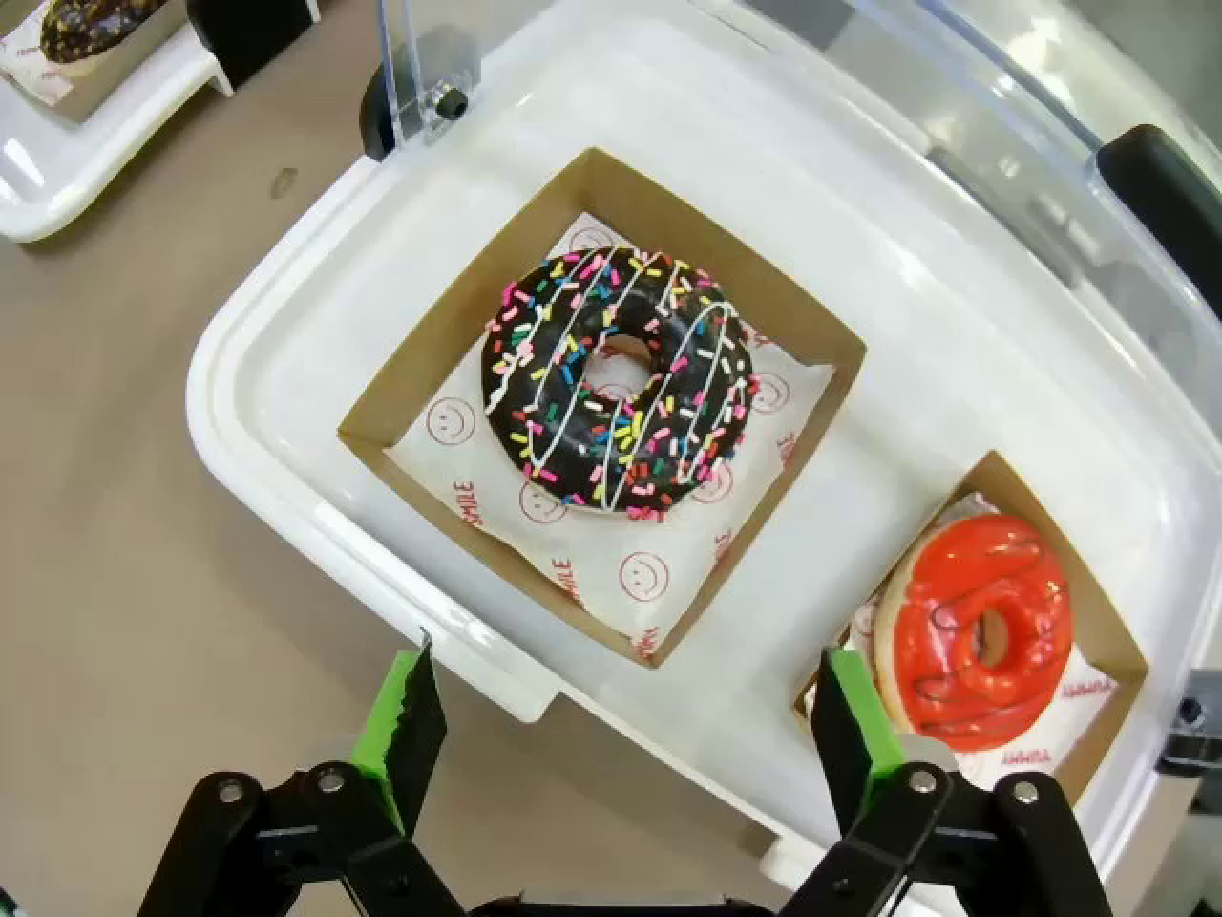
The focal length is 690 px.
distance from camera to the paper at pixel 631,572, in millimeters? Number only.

232

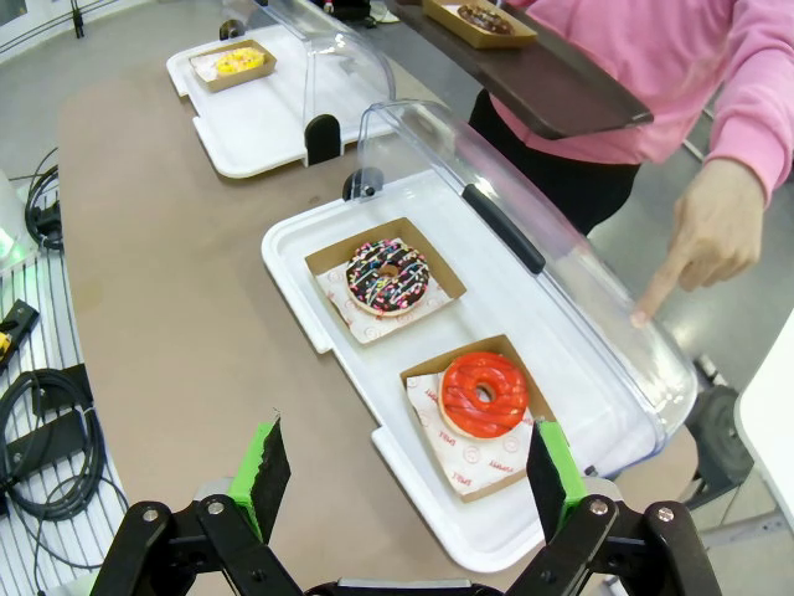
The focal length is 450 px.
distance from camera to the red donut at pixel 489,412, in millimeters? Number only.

424

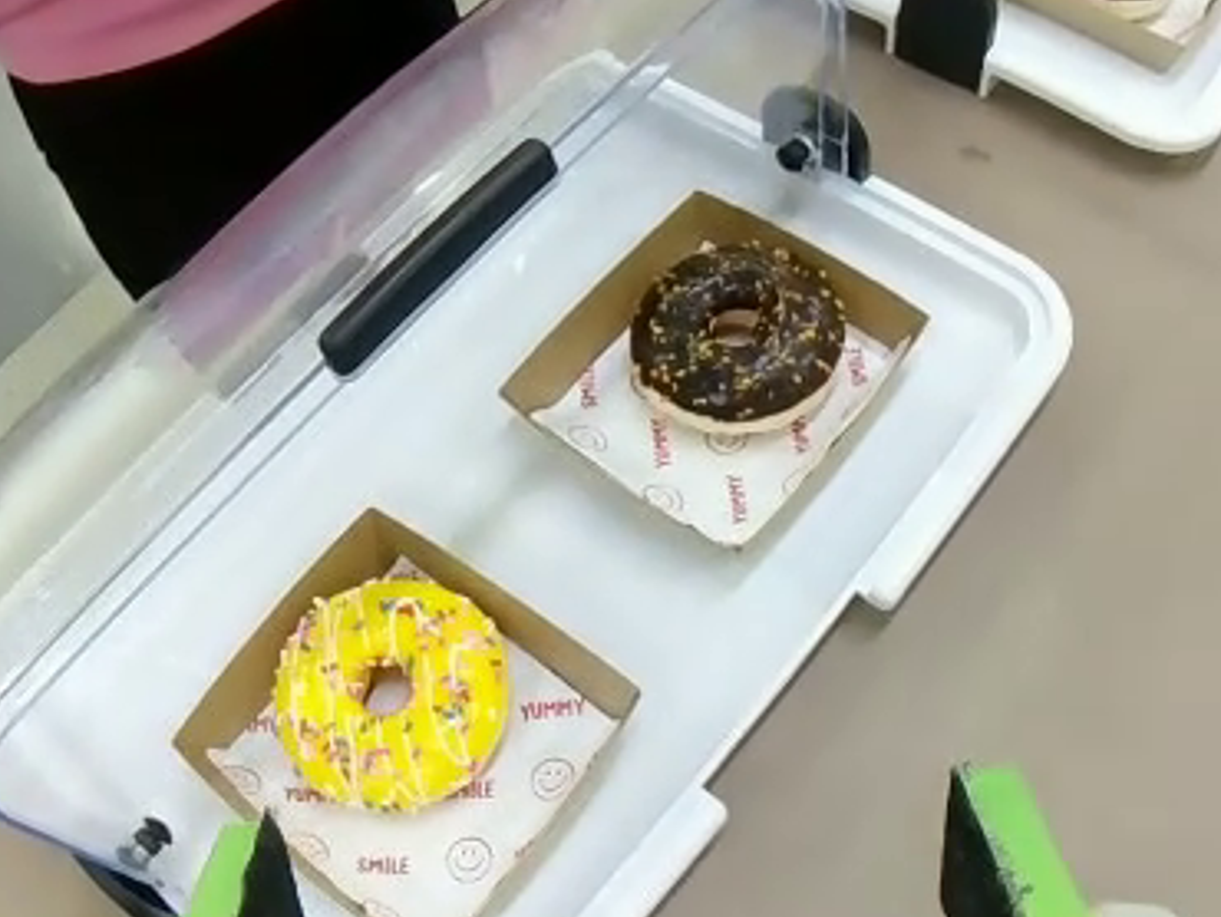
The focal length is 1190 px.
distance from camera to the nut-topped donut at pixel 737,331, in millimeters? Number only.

532

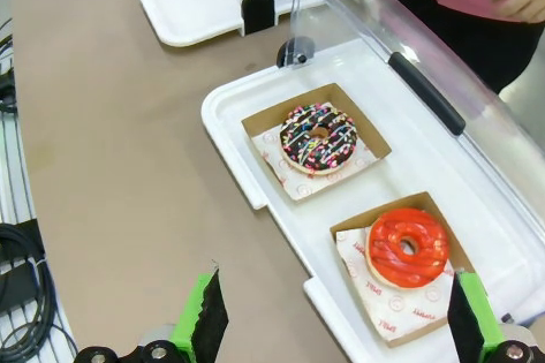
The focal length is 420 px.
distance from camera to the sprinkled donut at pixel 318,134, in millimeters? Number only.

499

